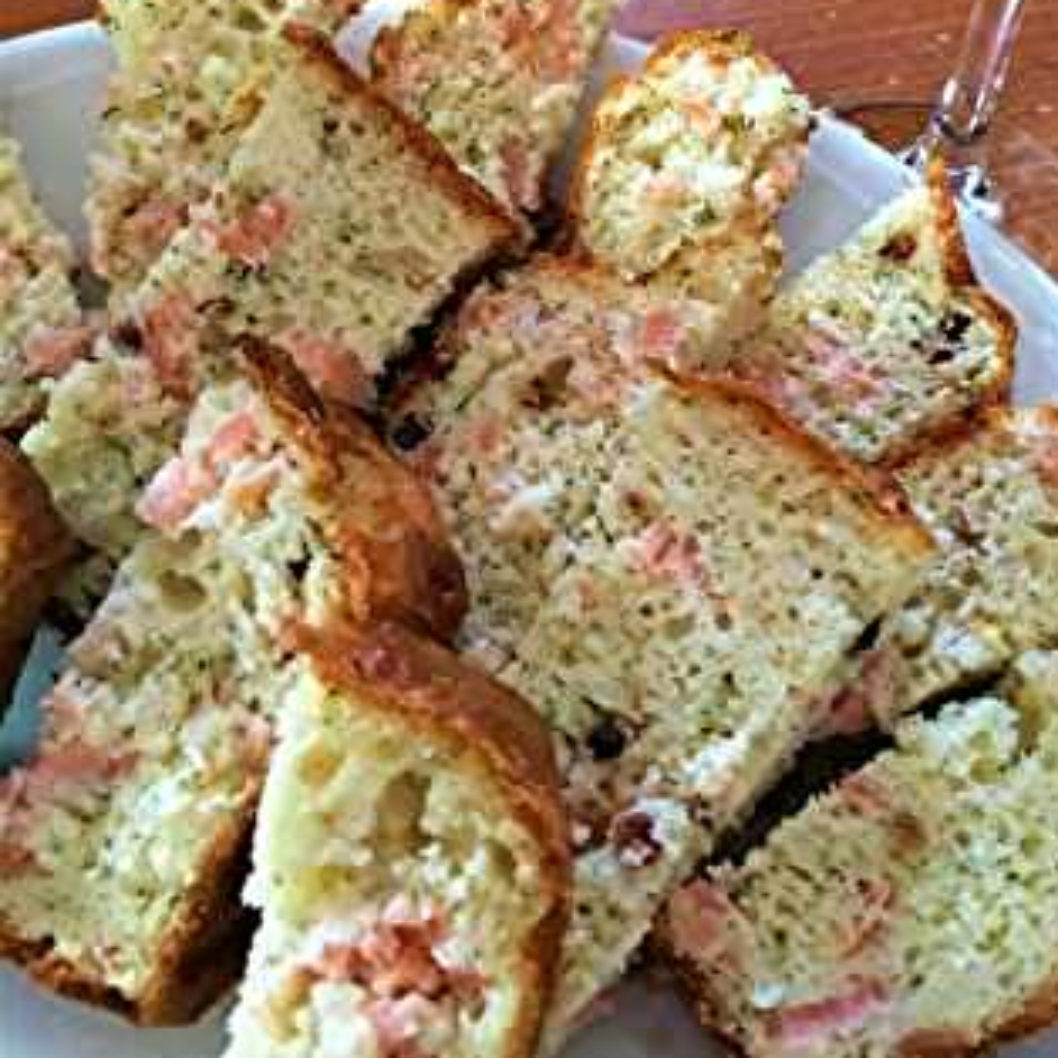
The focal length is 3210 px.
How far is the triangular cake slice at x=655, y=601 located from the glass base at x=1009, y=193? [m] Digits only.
0.159

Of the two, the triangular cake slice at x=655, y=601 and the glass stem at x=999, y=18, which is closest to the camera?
triangular cake slice

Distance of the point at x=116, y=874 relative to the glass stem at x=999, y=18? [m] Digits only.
0.249

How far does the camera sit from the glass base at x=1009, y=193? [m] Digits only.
0.663

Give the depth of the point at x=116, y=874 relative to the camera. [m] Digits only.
0.508

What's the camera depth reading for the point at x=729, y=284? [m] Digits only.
0.575

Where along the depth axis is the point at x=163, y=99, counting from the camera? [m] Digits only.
0.583

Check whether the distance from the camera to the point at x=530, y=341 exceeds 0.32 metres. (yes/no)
yes

